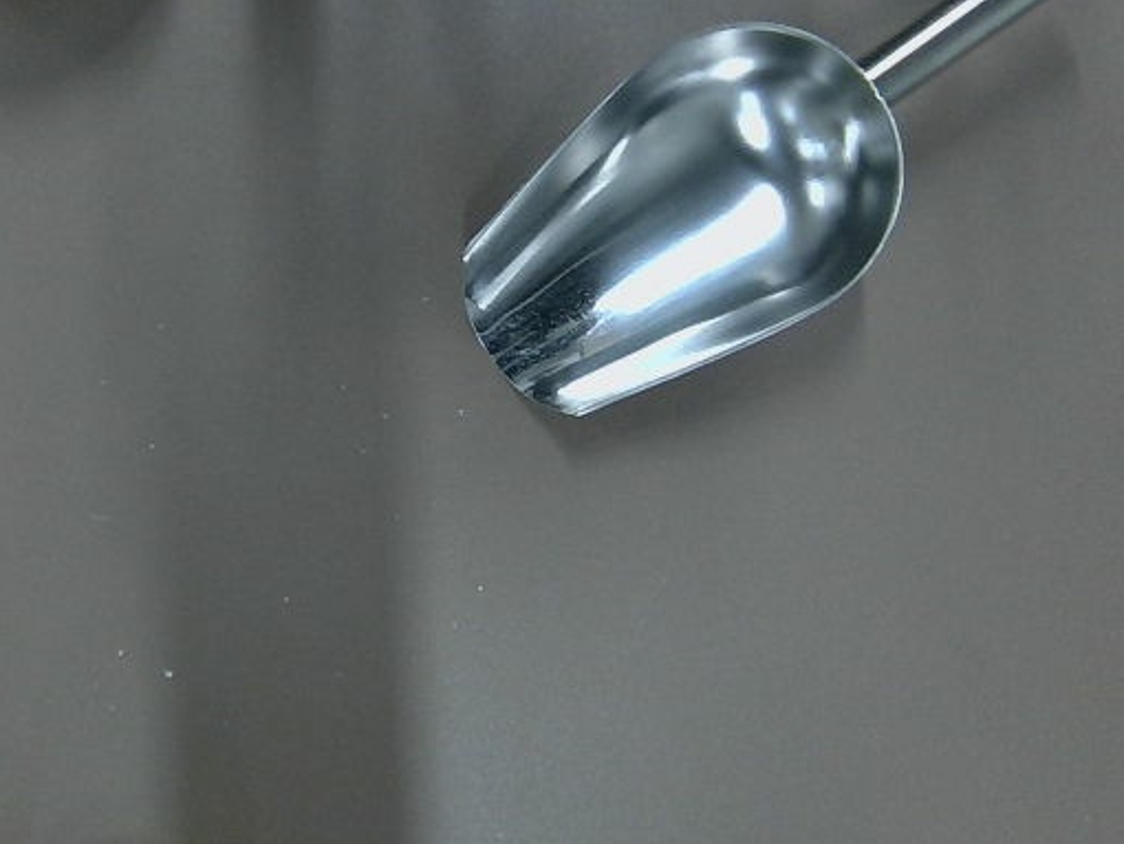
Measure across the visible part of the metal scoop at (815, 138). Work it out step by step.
Physical size: about 8.1 cm
Opposite edges: (758, 24), (874, 257)
Apparent size = sqrt((874 - 758)^2 + (257 - 24)^2) = 260 px
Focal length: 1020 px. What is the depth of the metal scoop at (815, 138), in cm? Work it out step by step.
Depth = focal length * physical size / apparent size = 1020 * 8.1 / 260 = 31.8 cm
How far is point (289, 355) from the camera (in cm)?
37.1
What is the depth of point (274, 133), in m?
0.376
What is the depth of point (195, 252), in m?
0.376
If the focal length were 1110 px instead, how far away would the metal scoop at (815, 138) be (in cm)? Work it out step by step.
Depth = focal length * physical size / apparent size = 1110 * 8.1 / 260 = 34.6 cm
